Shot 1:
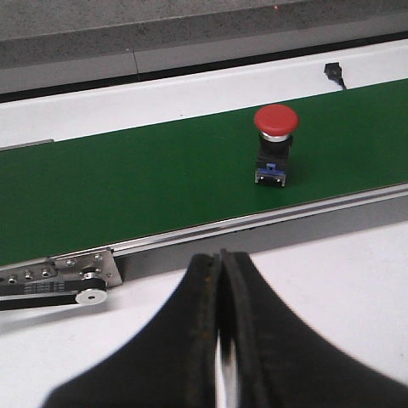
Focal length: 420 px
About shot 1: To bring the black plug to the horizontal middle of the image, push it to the left.
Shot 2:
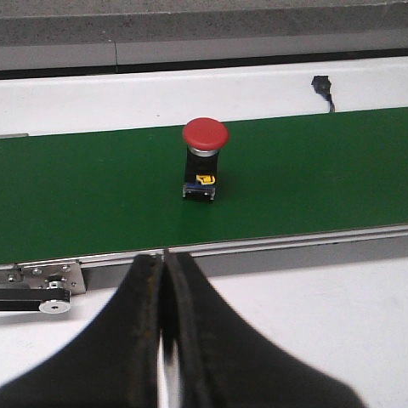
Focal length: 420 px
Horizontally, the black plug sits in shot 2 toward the right.
